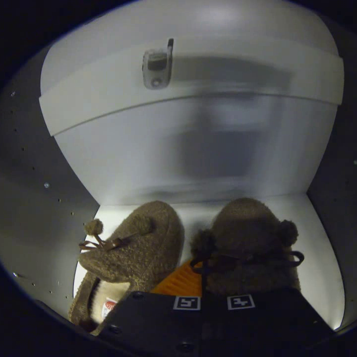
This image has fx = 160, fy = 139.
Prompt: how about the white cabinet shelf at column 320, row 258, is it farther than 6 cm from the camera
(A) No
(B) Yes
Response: (B) Yes

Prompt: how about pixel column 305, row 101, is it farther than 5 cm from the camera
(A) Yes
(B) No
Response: (A) Yes

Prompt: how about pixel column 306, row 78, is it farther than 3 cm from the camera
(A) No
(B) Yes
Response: (B) Yes

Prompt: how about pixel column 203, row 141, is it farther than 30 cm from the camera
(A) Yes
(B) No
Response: (B) No

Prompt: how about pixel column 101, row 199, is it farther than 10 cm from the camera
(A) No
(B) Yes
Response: (B) Yes

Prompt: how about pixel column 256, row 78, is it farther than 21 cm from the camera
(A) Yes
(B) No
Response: (B) No

